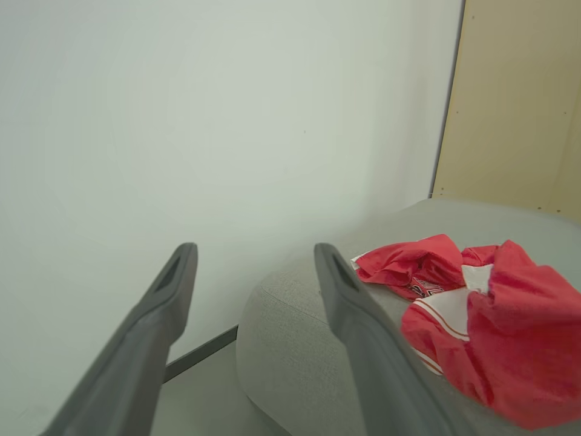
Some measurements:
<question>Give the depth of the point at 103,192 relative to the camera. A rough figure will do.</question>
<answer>about 54 cm</answer>
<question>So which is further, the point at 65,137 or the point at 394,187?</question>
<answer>the point at 394,187</answer>
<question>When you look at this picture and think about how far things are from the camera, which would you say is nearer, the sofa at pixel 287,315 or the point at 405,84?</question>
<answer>the sofa at pixel 287,315</answer>
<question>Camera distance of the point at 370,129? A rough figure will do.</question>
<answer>about 126 cm</answer>
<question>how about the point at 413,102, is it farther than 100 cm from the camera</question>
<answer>yes</answer>
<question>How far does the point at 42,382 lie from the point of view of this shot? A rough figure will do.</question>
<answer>about 51 cm</answer>
